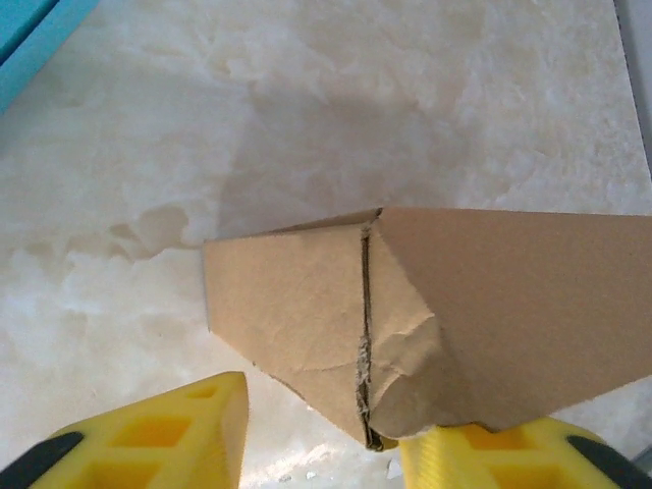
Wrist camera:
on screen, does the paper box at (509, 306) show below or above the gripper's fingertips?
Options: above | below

above

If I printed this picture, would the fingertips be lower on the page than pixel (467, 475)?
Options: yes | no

no

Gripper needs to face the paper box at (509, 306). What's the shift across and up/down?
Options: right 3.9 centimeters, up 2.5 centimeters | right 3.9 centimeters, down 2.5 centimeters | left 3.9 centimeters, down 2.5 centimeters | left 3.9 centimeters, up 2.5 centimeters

right 3.9 centimeters, up 2.5 centimeters

